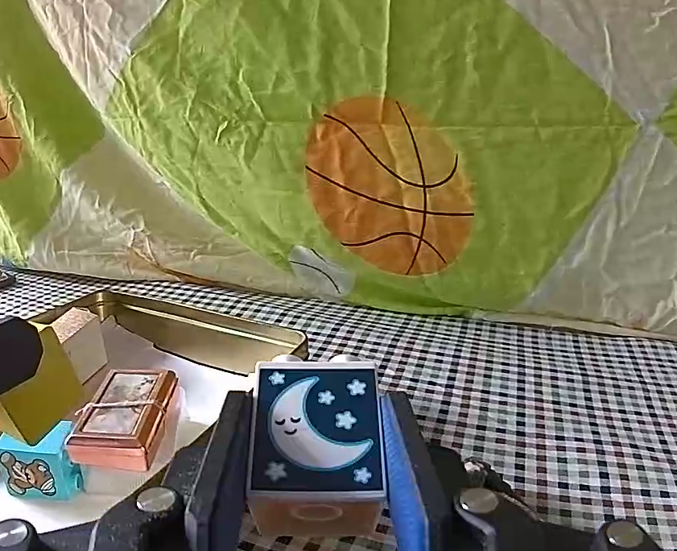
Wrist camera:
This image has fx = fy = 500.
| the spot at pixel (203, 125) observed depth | 45.5 centimeters |
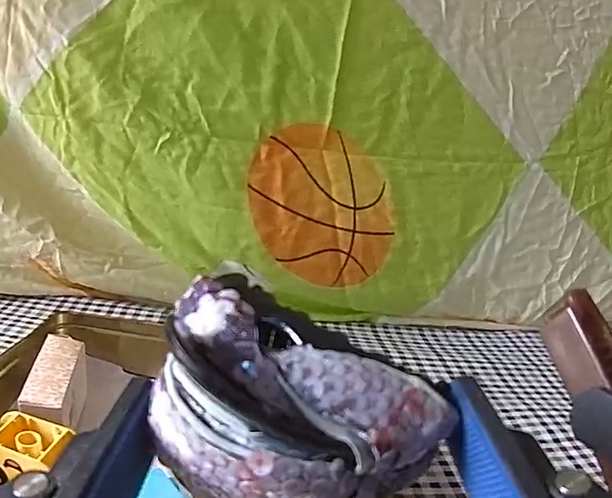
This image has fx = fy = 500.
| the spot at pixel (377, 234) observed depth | 50.0 centimeters |
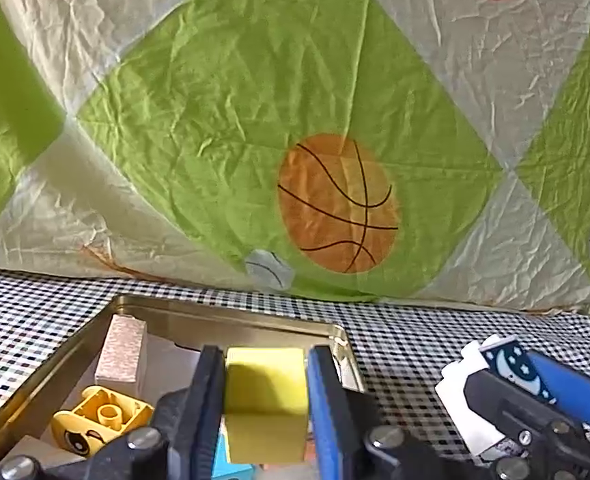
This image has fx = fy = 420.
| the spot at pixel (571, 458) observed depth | 8.9 centimeters |
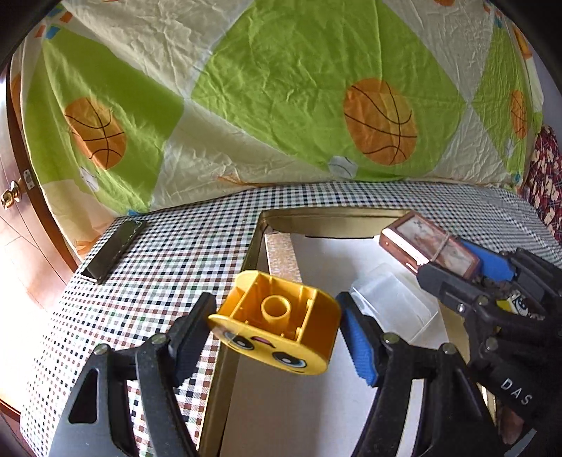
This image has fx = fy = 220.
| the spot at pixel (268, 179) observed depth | 39.0 centimeters |
